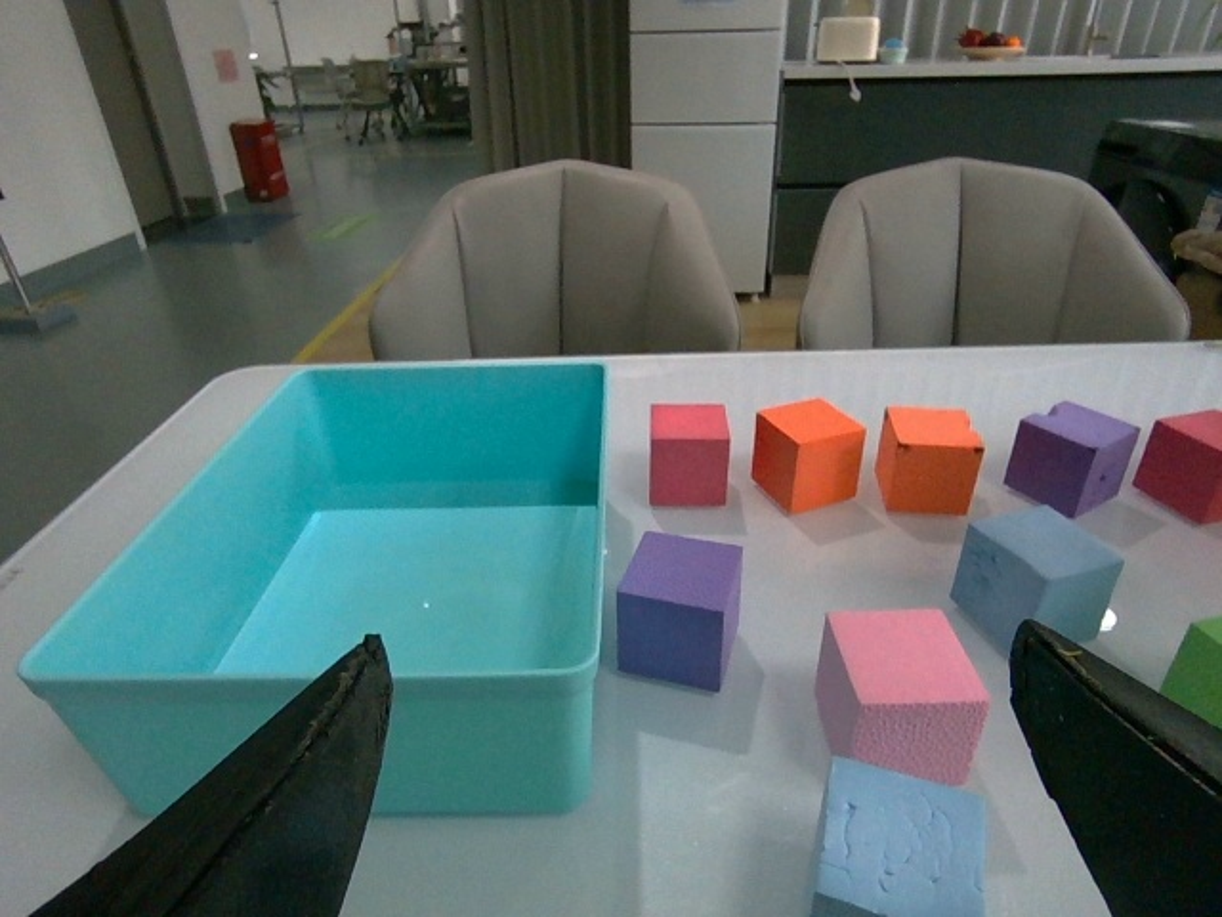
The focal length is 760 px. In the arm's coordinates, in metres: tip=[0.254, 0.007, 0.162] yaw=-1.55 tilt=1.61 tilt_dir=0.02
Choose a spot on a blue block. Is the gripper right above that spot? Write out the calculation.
Blue block: at (902, 839)
Going straight down, the gripper lands: below the picture
Offset right in the picture ≈ 0.102 m
Offset up in the picture ≈ 0.100 m
Picture right, in the arm's axes = (cos(yaw), sin(yaw)) = (cos(-1.55), sin(-1.55)) = (0.021, -1.000)
Picture up, in the arm's axes = (-sin(yaw), cos(yaw)) = (1.000, 0.021)
Move = offset right * picture right + offset up * picture up = 0.102 * (0.021, -1.000) + 0.100 * (1.000, 0.021) = (0.102, -0.100) m
Goal = tip + move = (0.254, 0.007) + (0.102, -0.100) = (0.356, -0.093) m
Distance to move = sqrt(0.102^2 + (-0.100)^2) = 0.143 m
Lined up (within 0.02 m)? 0.143 >= 0.02, so no
